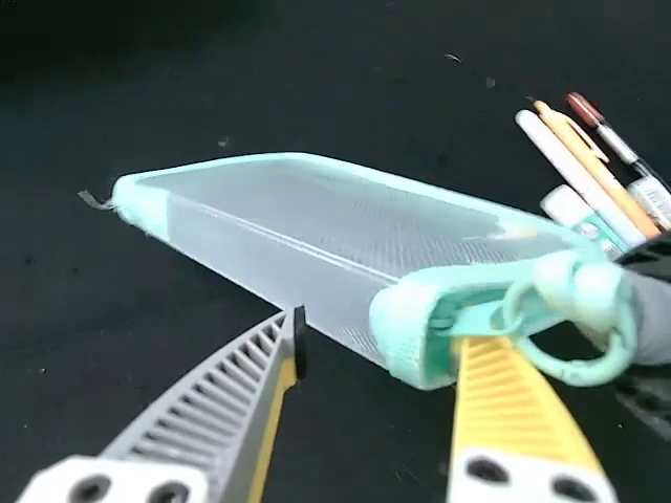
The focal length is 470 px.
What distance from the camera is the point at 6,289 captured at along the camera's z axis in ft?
0.902

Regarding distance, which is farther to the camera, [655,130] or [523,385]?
[655,130]

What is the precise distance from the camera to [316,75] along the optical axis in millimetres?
320

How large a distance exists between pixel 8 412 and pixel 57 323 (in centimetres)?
5.0

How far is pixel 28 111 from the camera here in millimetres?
321

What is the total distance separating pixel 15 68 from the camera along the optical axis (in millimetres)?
335

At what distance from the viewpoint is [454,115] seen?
0.306 meters

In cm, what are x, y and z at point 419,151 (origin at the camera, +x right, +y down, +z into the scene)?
(5.3, -6.2, 29.7)

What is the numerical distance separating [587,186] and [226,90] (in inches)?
9.32

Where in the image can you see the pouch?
(315,232)

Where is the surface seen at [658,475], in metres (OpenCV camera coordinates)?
(0.164, 0.114, 0.239)

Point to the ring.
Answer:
(571, 327)

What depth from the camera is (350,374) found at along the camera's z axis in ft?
0.884

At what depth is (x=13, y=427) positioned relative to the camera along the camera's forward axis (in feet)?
0.804

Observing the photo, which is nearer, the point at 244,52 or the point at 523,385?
the point at 523,385

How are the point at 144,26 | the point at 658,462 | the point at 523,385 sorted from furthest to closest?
the point at 144,26 > the point at 658,462 > the point at 523,385

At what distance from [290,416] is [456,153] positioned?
18.6cm

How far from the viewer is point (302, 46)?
1.084 feet

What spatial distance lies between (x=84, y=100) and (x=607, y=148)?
34.5 cm
